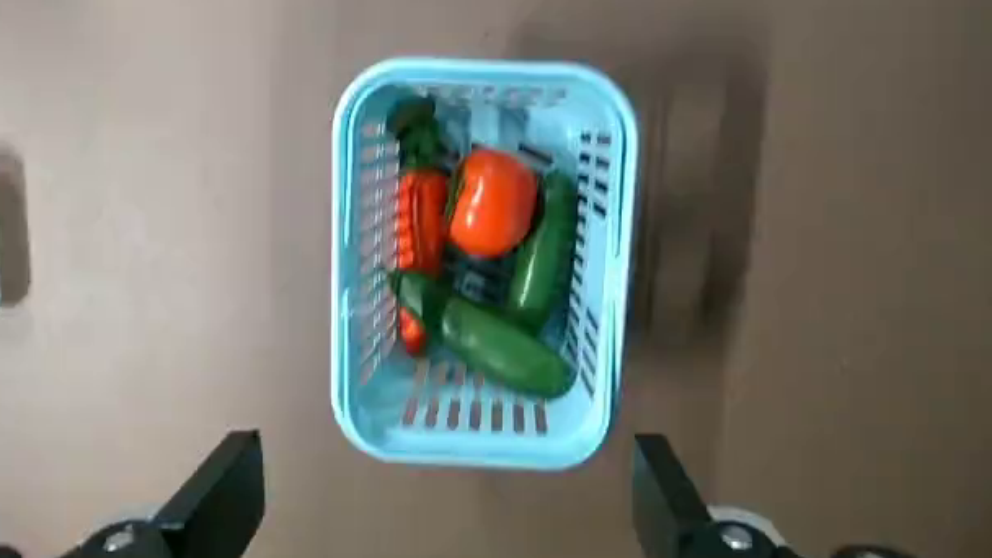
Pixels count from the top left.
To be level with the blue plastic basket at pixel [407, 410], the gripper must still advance 12 in.
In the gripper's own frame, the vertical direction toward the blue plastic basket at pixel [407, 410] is down.
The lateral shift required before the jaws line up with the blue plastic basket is 2 in left.
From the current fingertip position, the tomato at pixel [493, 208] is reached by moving 0 in right, 1 in up and 13 in forward.
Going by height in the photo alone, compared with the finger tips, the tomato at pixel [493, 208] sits higher.
